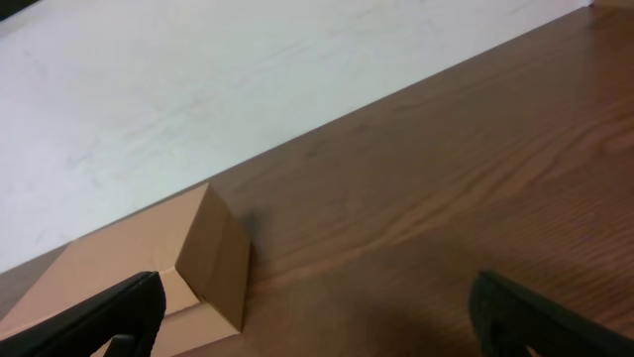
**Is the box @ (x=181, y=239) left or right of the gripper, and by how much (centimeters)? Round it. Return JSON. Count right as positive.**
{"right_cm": -12}

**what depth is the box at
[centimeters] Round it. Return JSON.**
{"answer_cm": 29}

